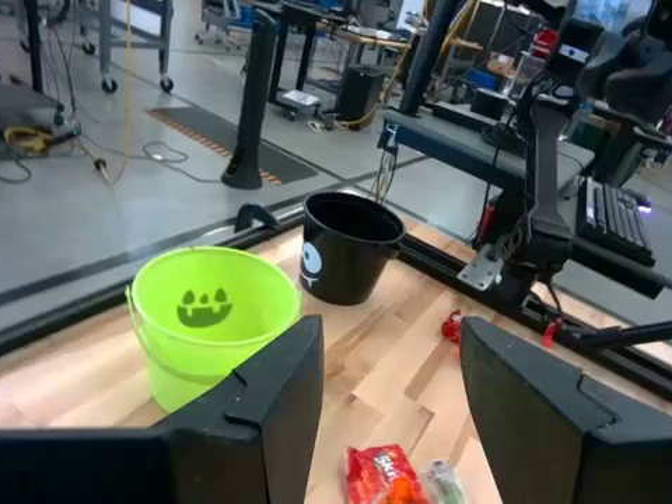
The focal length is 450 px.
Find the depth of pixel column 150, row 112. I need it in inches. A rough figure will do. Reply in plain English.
From the viewpoint of this photo, pixel column 150, row 112 is 143 in away.
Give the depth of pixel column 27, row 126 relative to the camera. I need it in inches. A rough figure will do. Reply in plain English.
The camera sees pixel column 27, row 126 at a depth of 110 in.
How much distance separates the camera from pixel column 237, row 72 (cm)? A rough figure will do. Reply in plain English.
From the viewpoint of this photo, pixel column 237, row 72 is 528 cm away.
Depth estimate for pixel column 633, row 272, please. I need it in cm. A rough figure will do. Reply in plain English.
The range from the camera to pixel column 633, row 272 is 89 cm.
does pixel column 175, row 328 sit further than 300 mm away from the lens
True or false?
True
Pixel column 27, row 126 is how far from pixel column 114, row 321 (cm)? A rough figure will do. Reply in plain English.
The distance of pixel column 114, row 321 from pixel column 27, row 126 is about 291 cm.
